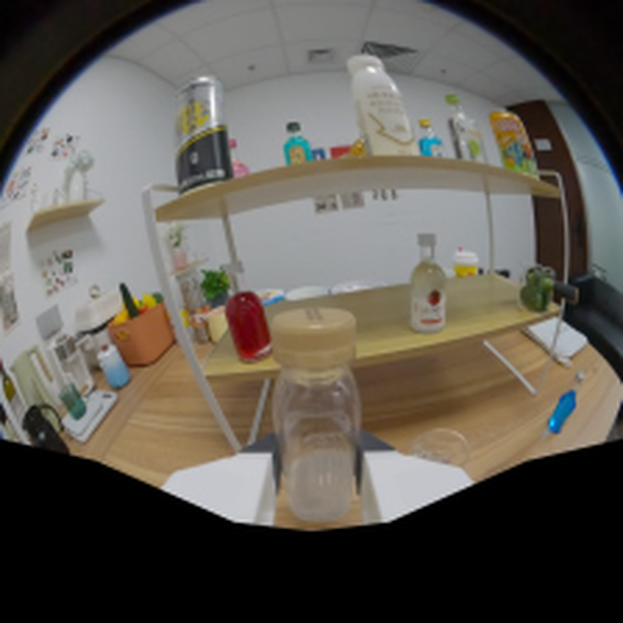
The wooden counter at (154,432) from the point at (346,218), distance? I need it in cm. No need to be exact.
Approximately 194cm.
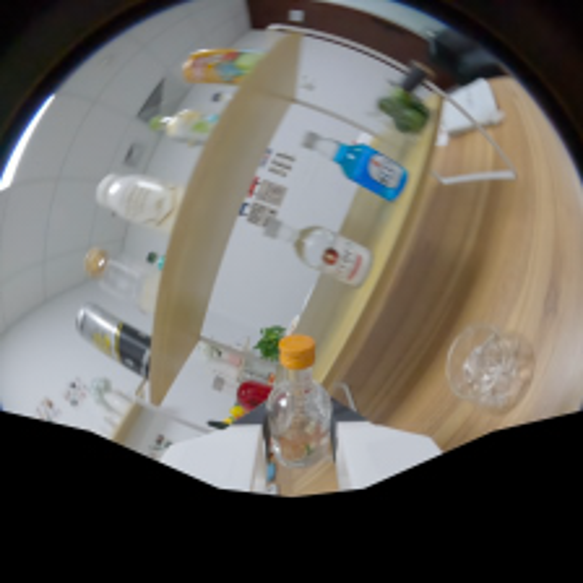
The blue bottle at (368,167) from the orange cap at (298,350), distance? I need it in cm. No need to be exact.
Approximately 16cm.
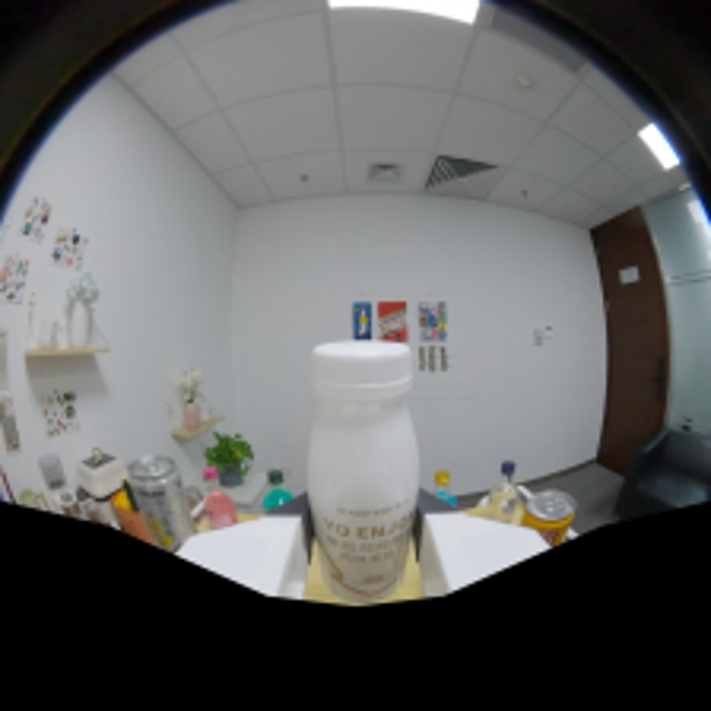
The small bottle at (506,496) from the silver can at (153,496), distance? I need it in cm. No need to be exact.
Approximately 37cm.
